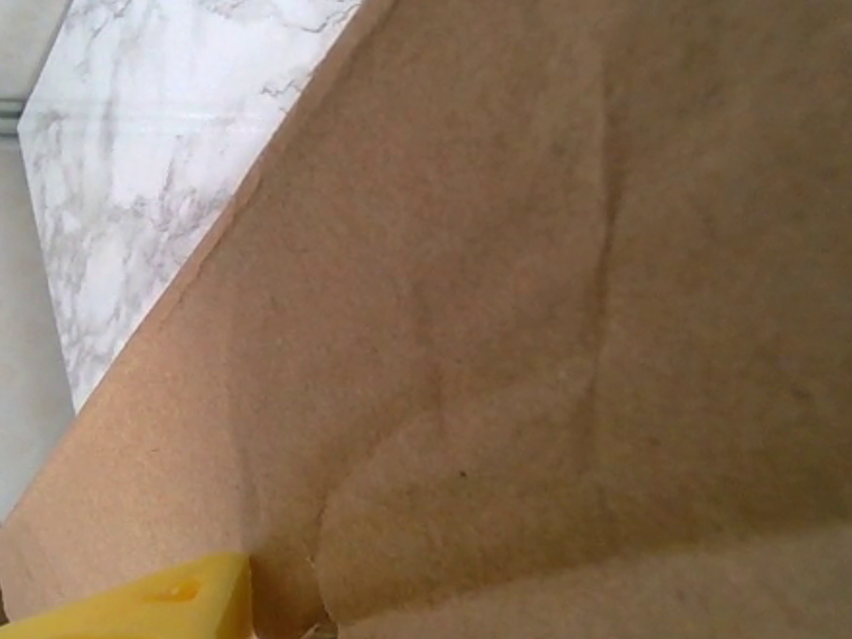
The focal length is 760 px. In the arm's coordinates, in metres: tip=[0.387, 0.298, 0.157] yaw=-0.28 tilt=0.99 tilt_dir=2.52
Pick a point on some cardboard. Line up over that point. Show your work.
Cardboard: pixel (543, 365)
Spot straight below the gripper: (330, 593)
Offset right in the picture ≈ 0.034 m
Offset up in the picture ≈ 0.036 m
Picture right, in the arm's axes = (cos(yaw), sin(yaw)) = (cos(-0.28), sin(-0.28)) = (0.961, -0.276)
Picture up, in the arm's axes = (-sin(yaw), cos(yaw)) = (0.276, 0.961)
Move = offset right * picture right + offset up * picture up = 0.034 * (0.961, -0.276) + 0.036 * (0.276, 0.961) = (0.043, 0.025) m
New position = tip + move = (0.387, 0.298) + (0.043, 0.025) = (0.430, 0.323) m
Length of the move = sqrt(0.043^2 + 0.025^2) = 0.050 m
Lined up before moving (within 0.02 m)? 0.050 >= 0.02, so no
